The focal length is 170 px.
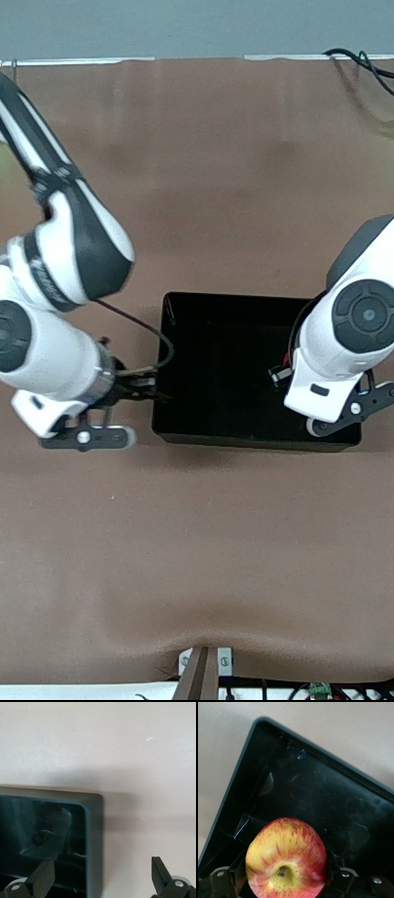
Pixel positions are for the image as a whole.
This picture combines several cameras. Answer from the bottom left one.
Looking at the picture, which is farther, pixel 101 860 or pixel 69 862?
pixel 69 862

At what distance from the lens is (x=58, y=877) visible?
0.357 metres

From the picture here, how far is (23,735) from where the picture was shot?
1.098 feet

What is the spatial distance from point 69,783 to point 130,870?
0.210 meters

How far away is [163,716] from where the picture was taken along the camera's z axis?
0.246 m

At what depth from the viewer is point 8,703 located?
0.328 m

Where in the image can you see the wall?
(94,838)

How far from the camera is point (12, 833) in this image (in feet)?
1.247

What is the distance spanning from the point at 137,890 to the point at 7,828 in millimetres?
307

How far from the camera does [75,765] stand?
12.34 inches

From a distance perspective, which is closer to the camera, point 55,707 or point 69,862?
point 55,707

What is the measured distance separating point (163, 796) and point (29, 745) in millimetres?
271

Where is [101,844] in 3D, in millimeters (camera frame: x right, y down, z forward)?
(6, 83, 307)

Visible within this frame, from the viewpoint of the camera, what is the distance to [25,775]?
0.353 m

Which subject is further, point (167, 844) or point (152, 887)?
point (152, 887)

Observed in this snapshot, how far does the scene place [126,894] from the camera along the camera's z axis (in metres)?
0.340

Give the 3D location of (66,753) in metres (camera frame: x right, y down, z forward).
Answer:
(-0.058, -0.086, 0.315)
